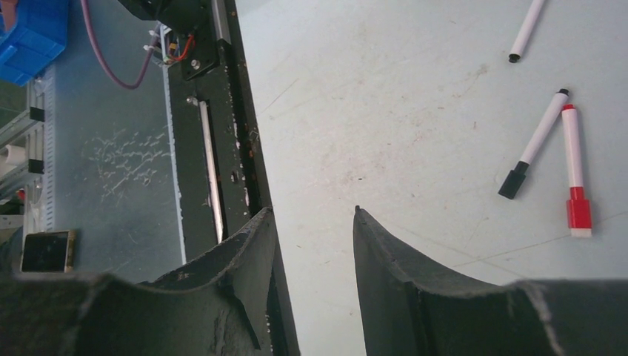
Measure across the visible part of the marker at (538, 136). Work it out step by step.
Actual size ≈ 10.5 cm
Edge pixels: (505, 196), (565, 89)
Size in pixels = √((565 − 505)² + (196 − 89)²) = 123 px
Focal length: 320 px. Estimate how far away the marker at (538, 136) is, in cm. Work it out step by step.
Depth = focal length × actual size / size in pixels = 320 × 10.5 / 123 = 27.3 cm
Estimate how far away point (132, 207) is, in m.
0.52
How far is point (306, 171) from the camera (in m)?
0.39
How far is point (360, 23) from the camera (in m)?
0.38
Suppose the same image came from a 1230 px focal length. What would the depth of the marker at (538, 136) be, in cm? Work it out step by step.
Depth = focal length × actual size / size in pixels = 1230 × 10.5 / 123 = 105.0 cm
